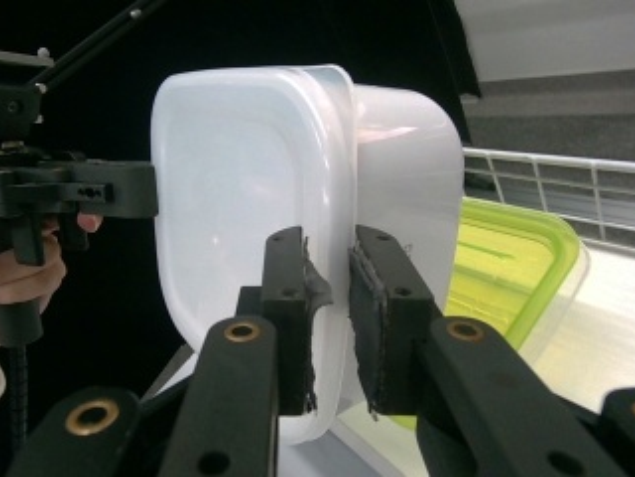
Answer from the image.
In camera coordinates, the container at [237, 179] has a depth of 15.9 centimeters.
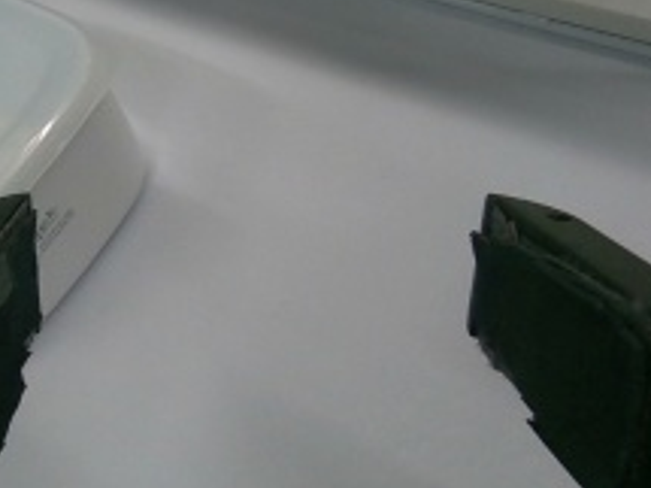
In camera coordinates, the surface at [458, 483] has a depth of 18.4 centimeters.
